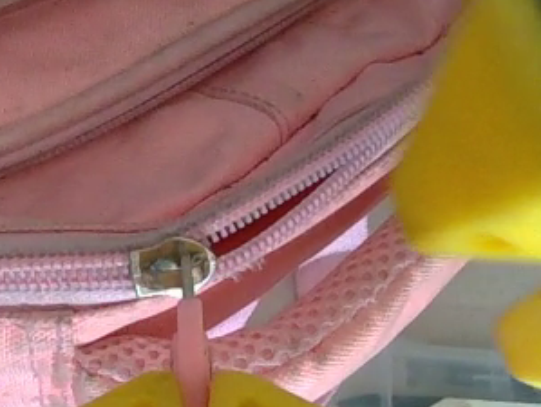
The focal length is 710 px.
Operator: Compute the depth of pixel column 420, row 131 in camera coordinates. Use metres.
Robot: Roughly 0.104m
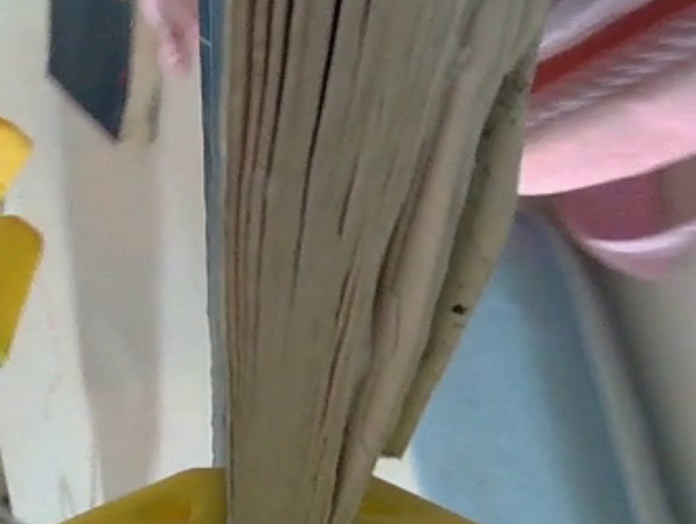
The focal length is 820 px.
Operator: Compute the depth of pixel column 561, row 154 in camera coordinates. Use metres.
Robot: Roughly 0.198m
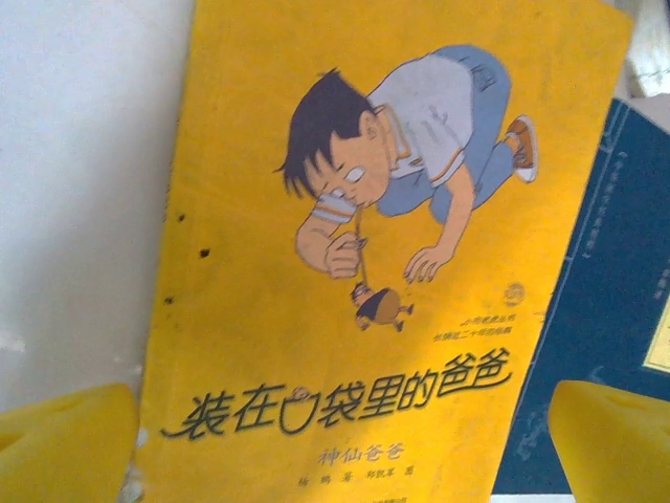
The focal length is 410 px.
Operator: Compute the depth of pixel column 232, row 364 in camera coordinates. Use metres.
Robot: Roughly 0.122m
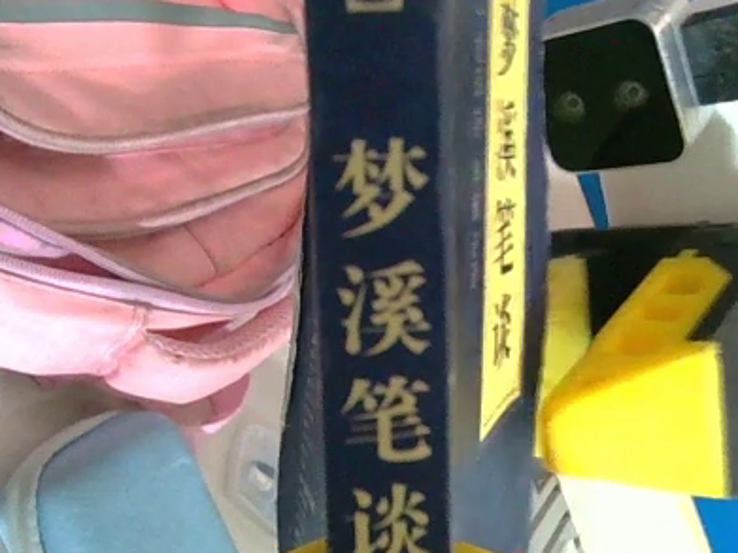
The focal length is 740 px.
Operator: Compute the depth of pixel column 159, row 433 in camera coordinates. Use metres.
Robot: Roughly 0.302m
